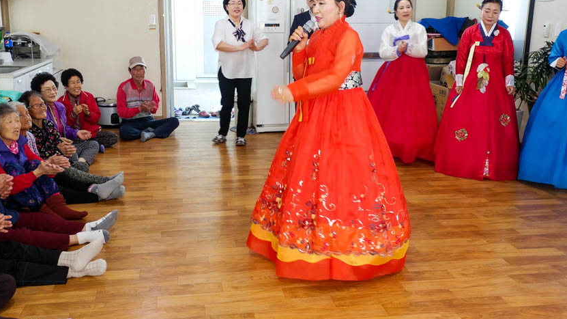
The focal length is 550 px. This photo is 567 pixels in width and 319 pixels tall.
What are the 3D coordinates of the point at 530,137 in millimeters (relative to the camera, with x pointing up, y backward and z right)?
(172, -4307, 1920)

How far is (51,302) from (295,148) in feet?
4.30

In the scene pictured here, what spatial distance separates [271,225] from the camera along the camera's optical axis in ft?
9.26

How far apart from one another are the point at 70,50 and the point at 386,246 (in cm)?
494

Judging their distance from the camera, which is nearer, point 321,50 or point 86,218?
point 321,50

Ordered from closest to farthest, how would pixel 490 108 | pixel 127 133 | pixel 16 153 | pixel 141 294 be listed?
1. pixel 141 294
2. pixel 16 153
3. pixel 490 108
4. pixel 127 133

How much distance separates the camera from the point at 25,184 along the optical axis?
295 centimetres

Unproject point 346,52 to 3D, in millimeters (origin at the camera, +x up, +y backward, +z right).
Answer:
(496, -2522, 293)

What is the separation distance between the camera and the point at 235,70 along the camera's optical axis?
18.0 feet

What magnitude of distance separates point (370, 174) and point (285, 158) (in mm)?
437

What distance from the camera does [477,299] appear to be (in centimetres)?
259

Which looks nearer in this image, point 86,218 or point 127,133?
point 86,218

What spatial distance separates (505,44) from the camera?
437 cm

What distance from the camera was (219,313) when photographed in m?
2.42

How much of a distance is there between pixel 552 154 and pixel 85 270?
3392 millimetres

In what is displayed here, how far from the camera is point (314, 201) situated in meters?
2.59

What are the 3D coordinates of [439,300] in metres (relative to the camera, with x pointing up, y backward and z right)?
(-0.65, -2.57, 0.71)

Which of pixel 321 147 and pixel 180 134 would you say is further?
pixel 180 134

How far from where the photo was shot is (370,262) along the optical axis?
2.63 m

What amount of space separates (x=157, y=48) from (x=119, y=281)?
421cm

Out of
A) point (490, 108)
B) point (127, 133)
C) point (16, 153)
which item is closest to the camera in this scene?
point (16, 153)

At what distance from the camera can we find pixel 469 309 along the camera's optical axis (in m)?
2.50

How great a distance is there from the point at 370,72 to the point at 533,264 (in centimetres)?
363
